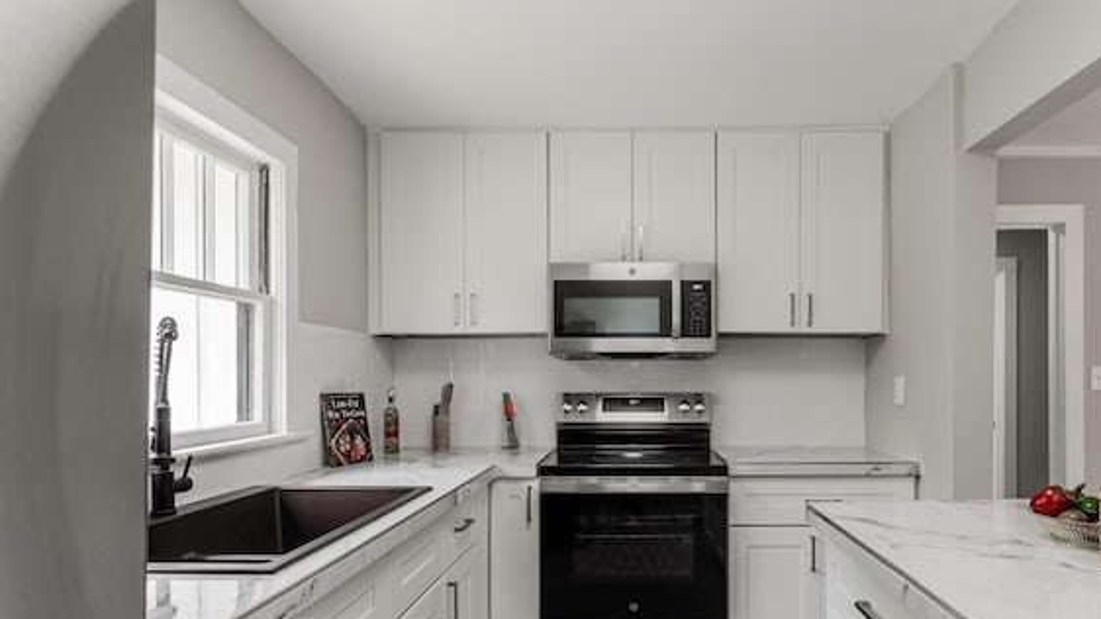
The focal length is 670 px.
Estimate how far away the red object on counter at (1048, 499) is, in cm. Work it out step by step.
Opposite edges: (1028, 502), (1073, 502)
Actual size ≈ 9.4 cm
Size in the image = 1073 - 1028 = 45 px
Depth = focal length × actual size / size in the image = 670 × 9.4 / 45 = 140.0 cm
